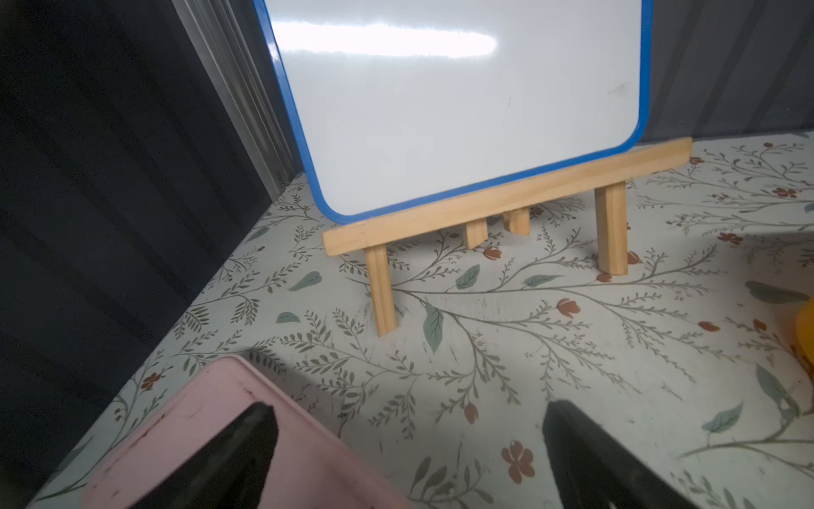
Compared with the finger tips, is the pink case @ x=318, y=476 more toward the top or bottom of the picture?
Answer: bottom
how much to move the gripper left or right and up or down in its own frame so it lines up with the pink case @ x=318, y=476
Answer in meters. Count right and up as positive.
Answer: -0.041, -0.056
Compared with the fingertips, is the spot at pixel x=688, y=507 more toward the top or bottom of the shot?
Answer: bottom
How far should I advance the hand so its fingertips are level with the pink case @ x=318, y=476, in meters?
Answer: 0.011
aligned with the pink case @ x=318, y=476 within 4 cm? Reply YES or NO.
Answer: NO
